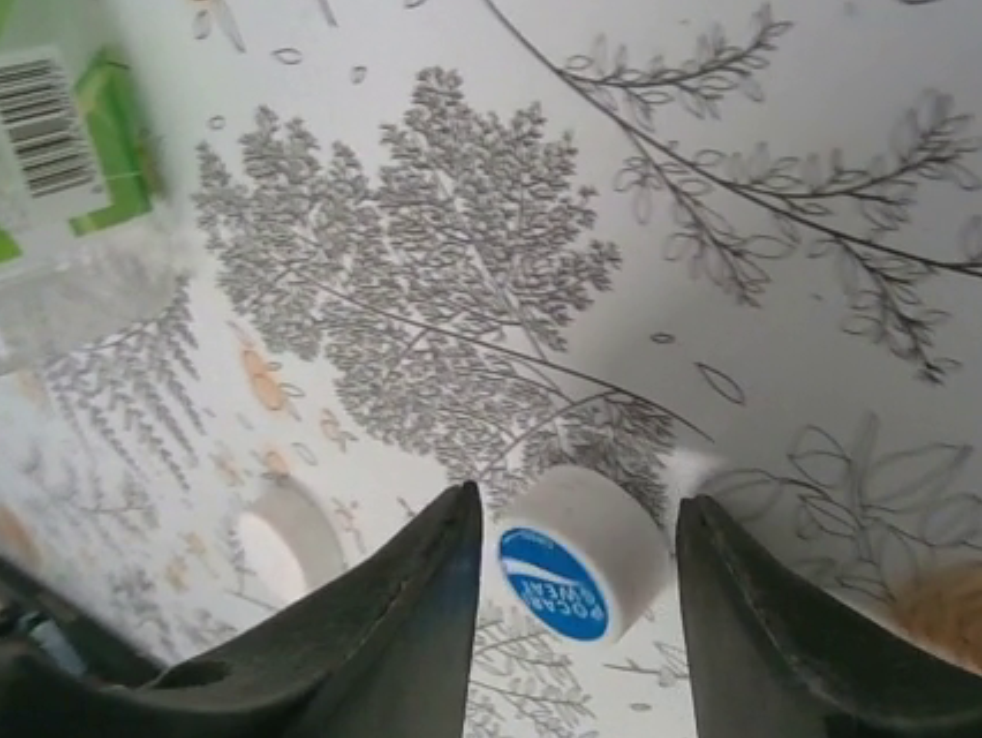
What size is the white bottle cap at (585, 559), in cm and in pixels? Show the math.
Physical size ~ 2.8 cm
Edges: (521, 495), (640, 614)
Size in the image = sqrt((640 - 521)**2 + (614 - 495)**2) = 168 px
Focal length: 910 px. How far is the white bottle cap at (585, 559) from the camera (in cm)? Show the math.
Depth = focal length * physical size / size in the image = 910 * 2.8 / 168 = 15.2 cm
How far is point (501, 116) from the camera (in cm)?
13.9
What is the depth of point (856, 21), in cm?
10.0
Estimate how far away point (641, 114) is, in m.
0.123
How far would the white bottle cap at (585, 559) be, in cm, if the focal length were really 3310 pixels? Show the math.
Depth = focal length * physical size / size in the image = 3310 * 2.8 / 168 = 55.2 cm
